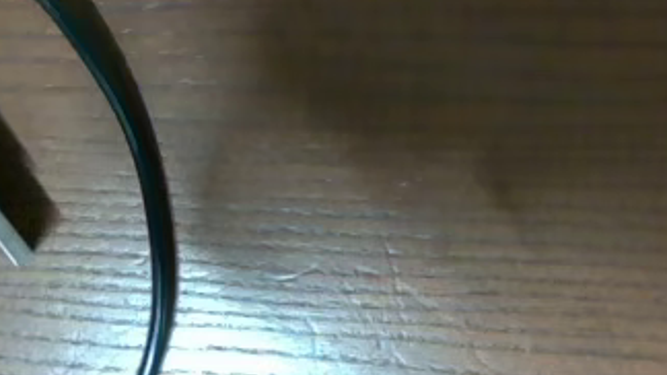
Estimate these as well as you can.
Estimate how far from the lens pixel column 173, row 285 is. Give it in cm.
14.3 centimeters

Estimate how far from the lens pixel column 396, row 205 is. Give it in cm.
14.0 centimeters

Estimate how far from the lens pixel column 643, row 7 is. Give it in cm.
13.5 centimeters

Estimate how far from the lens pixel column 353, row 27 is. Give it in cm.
13.6 centimeters

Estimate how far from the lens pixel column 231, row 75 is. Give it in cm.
13.8 centimeters

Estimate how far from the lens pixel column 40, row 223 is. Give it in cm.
14.3 centimeters

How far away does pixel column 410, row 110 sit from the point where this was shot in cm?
13.8 centimeters

